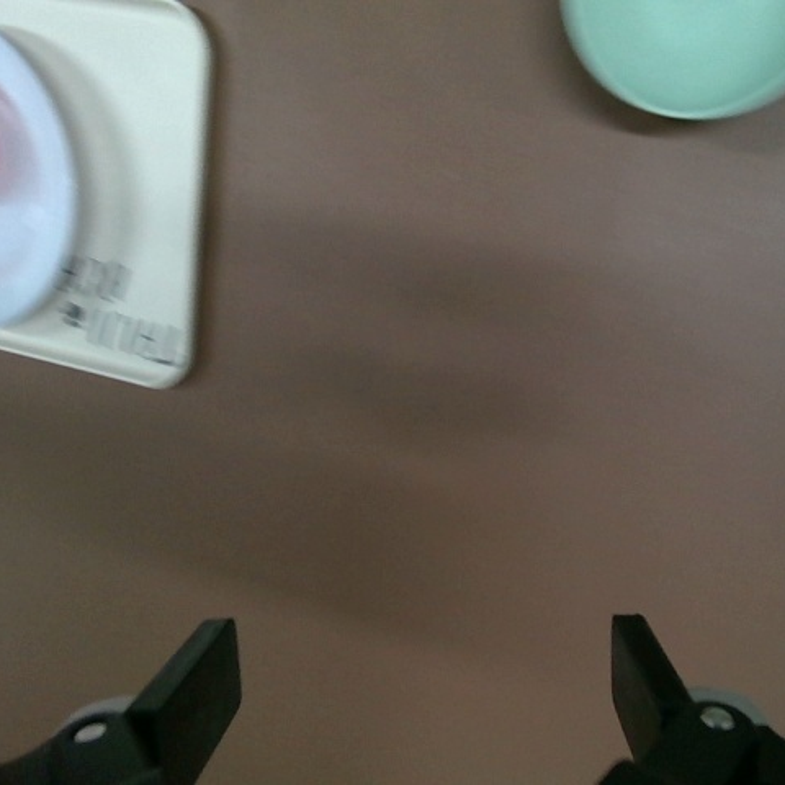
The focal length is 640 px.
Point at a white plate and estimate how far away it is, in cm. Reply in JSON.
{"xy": [8, 228], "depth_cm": 48.0}
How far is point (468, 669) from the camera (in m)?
0.48
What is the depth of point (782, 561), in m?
0.41
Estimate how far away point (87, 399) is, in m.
0.51
